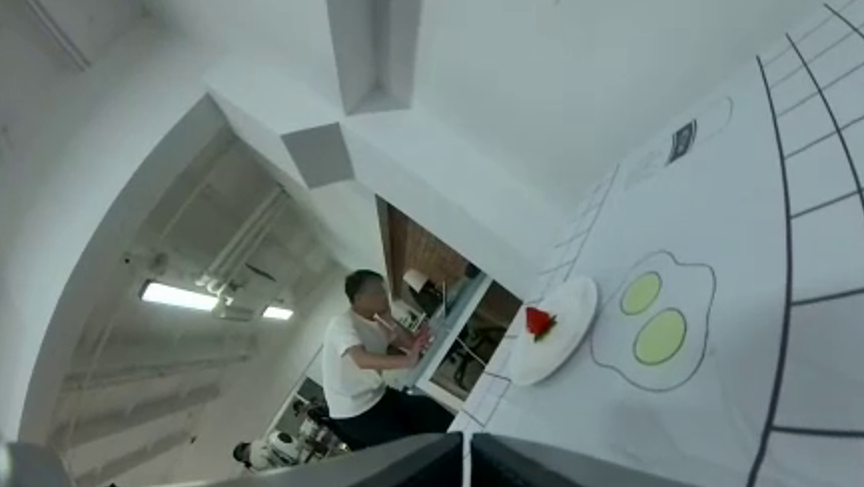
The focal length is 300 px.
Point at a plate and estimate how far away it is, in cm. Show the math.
Position in the image: (571, 302)
Edges: (509, 369), (594, 284)
Size in pixels = √((594 − 509)² + (369 − 284)²) = 120 px
True size ≈ 15.0 cm
Distance = focal length × true size / size in pixels = 300 × 15.0 / 120 = 37.5 cm
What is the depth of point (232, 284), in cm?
300.3
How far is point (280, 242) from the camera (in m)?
3.720
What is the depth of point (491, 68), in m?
0.630
